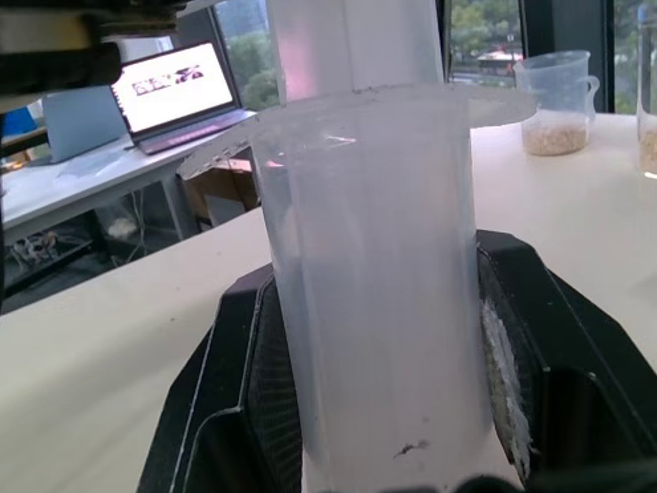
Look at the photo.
hey which is further back, the point at [61, 409] or the point at [511, 359]

The point at [61, 409].

what is distance of the point at [315, 420] to the camera
A rough figure will do.

Approximately 82 millimeters.

depth of the point at [433, 291]
A rough figure will do.

Approximately 76 millimeters.

